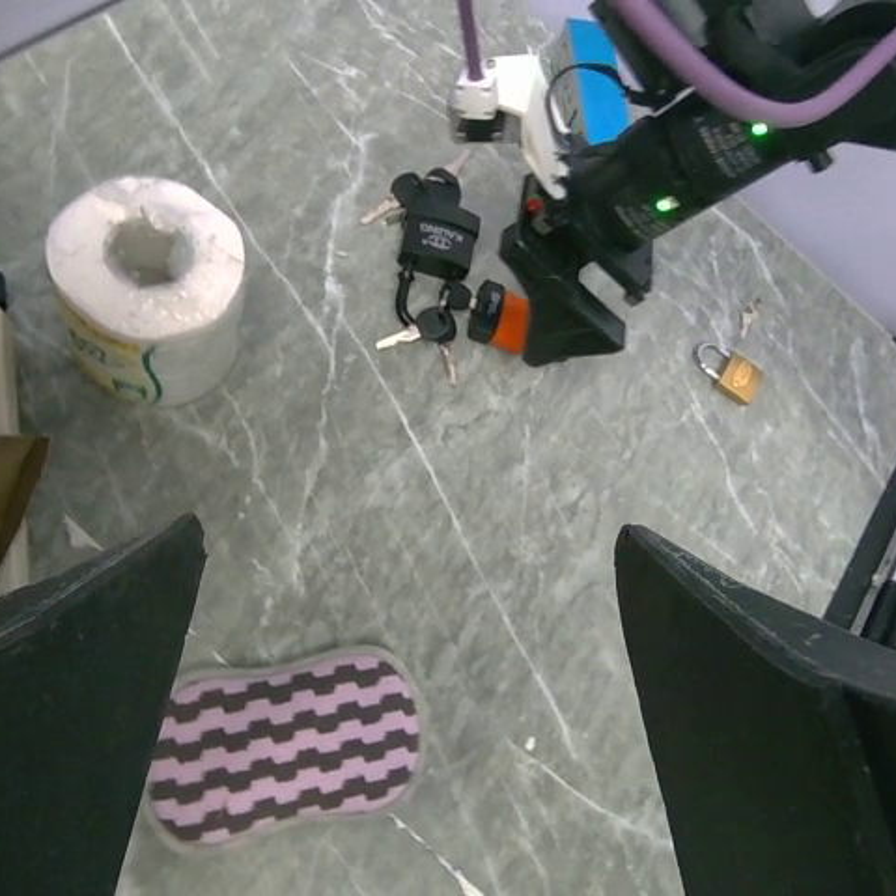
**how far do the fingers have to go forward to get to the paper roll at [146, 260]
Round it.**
Around 24 cm.

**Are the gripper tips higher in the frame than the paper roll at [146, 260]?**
No.

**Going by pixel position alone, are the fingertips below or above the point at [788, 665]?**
Above.

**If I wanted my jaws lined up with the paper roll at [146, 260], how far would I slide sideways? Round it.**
15 cm to the left.

